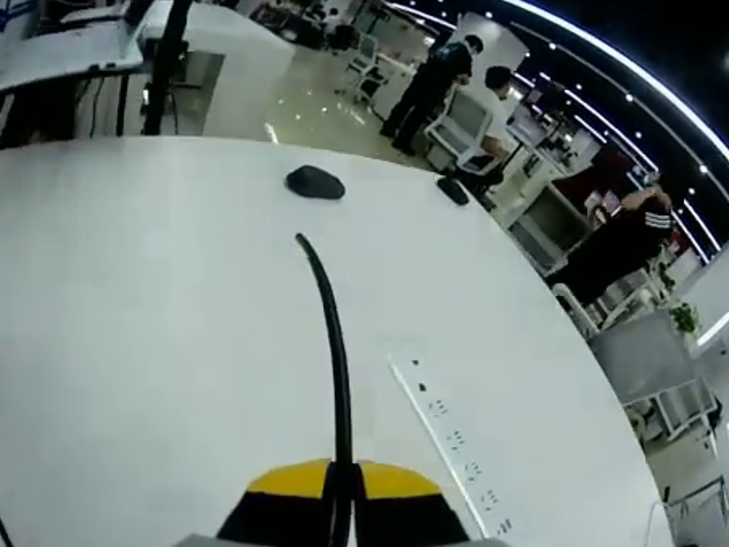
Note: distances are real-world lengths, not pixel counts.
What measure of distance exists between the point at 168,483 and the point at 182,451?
0.029m

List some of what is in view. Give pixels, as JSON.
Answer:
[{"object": "thin black cable", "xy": [335, 359]}]

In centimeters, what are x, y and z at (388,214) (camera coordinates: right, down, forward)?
(4.4, -10.6, 60.5)

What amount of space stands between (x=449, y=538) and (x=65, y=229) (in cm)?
43.0

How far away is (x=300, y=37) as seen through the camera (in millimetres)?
5008

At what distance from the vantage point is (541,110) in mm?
2654

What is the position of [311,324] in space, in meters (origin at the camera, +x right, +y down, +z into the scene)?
(-0.056, 0.053, 0.352)

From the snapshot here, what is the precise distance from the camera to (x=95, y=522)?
129mm

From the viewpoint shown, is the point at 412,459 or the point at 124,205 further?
the point at 124,205

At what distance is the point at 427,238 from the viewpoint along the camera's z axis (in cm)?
60.9

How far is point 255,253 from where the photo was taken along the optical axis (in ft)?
1.261

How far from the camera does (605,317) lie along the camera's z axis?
2.181 m

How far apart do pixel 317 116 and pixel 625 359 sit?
10.213 feet

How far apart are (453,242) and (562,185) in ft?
4.832

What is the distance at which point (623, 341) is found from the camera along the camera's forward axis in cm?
98.0

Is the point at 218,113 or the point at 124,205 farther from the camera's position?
the point at 218,113

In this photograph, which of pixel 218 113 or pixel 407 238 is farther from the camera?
pixel 218 113

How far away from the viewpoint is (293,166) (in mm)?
572
